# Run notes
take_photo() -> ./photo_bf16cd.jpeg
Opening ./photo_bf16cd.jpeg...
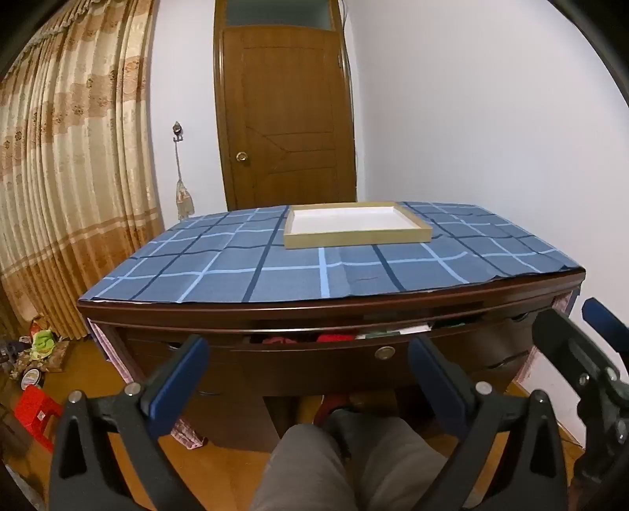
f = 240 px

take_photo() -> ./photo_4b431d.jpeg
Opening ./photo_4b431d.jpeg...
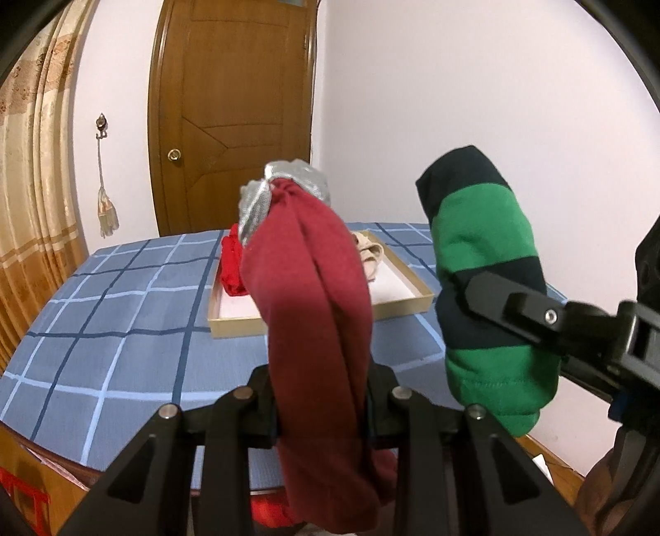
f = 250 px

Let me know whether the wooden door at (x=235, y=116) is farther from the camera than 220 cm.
nope
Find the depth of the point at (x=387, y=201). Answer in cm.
about 108.3 cm
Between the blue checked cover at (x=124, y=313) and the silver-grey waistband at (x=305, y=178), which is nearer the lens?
the silver-grey waistband
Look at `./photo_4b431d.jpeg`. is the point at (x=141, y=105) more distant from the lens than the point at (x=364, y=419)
yep
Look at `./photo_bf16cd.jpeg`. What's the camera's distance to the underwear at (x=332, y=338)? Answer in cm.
about 35.0 cm
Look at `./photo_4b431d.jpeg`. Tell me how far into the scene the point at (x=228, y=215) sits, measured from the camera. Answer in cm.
about 128.4 cm
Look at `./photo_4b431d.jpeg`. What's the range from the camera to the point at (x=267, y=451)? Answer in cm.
about 17.4 cm
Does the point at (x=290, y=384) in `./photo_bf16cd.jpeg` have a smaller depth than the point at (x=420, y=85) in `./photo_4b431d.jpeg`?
yep
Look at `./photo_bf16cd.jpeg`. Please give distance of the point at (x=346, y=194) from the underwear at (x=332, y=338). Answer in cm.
about 152.8 cm
